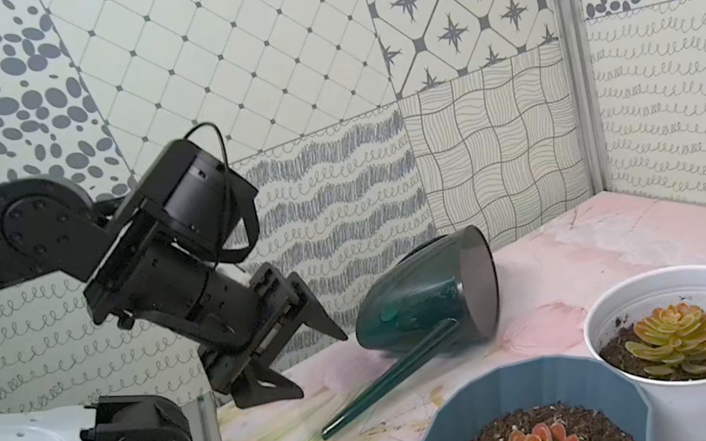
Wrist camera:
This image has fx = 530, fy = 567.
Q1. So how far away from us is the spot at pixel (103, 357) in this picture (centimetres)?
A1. 75.0 centimetres

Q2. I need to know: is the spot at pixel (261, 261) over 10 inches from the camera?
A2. yep

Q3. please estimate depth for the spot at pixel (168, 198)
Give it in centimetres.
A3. 43.2 centimetres

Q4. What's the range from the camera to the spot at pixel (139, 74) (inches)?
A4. 28.4 inches

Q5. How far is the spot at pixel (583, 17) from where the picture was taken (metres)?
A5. 0.861 metres

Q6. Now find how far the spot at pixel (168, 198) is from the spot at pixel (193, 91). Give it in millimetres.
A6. 336 millimetres

